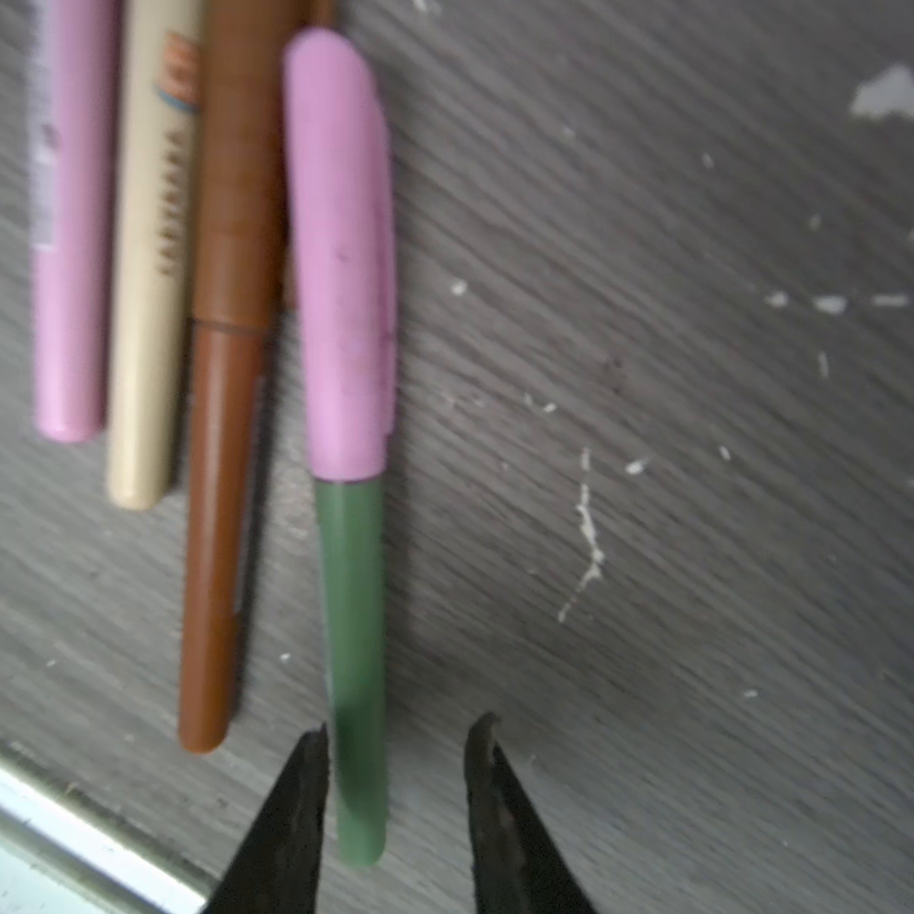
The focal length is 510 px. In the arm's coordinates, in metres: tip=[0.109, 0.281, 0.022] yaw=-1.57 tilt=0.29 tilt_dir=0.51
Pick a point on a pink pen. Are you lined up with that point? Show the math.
Pink pen: at (77, 40)
Where the gripper would land: (405, 706)
Error right in the image ≈ -0.048 m
Error up in the image ≈ 0.111 m
Image right, in the arm's axes = (cos(yaw), sin(yaw)) = (cos(-1.57), sin(-1.57)) = (0.001, -1.000)
Image up, in the arm's axes = (-sin(yaw), cos(yaw)) = (1.000, 0.001)
Move = error right × image right + error up × image up = -0.048 × (0.001, -1.000) + 0.111 × (1.000, 0.001) = (0.111, 0.048) m
Goal = tip + move = (0.109, 0.281) + (0.111, 0.048) = (0.220, 0.329) m
Length of the move = √(0.111² + 0.048²) = 0.121 m
Lined up (within 0.02 m)? 0.121 ≥ 0.02, so no
